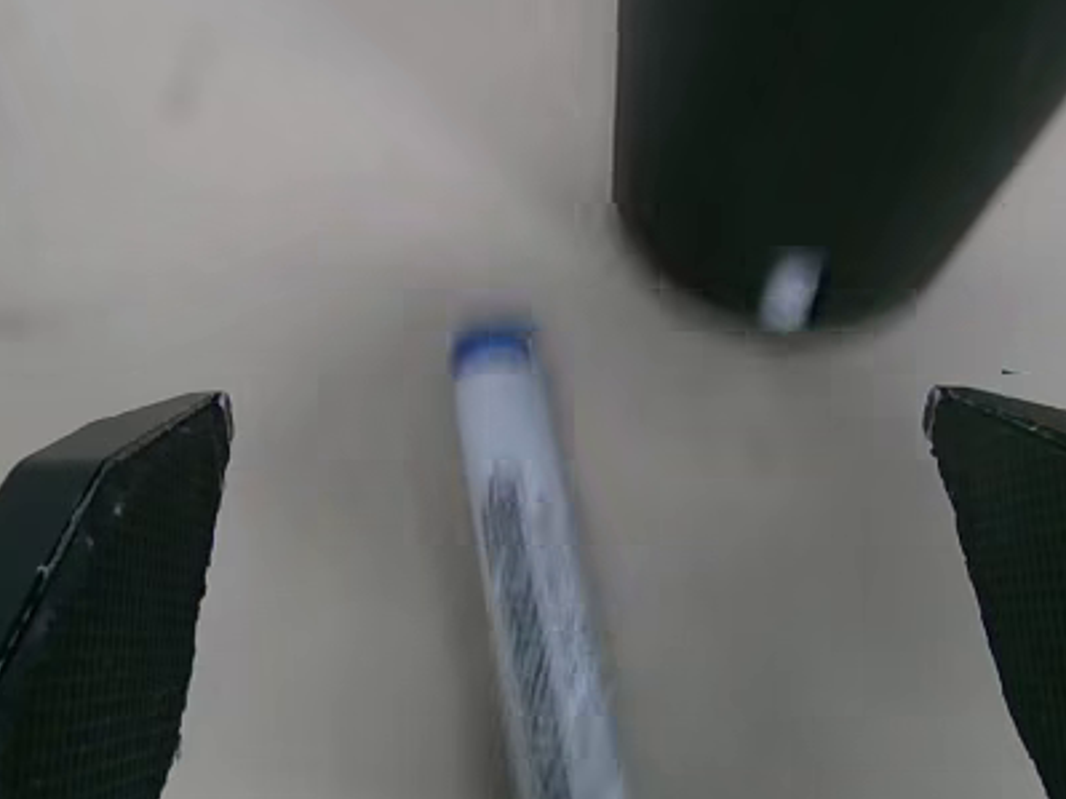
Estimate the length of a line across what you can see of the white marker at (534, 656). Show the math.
Physical size: about 1.2 cm
Opposite edges: (499, 664), (593, 645)
Size in the image = sqrt((593 - 499)^2 + (664 - 645)^2) = 96 px
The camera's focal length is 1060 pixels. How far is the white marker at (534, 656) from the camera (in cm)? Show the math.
Depth = focal length * physical size / size in the image = 1060 * 1.2 / 96 = 13.2 cm
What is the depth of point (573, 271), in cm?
17.7
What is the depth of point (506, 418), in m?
0.152
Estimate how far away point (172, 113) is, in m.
0.197
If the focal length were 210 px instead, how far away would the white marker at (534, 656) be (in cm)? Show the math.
Depth = focal length * physical size / size in the image = 210 * 1.2 / 96 = 2.6 cm
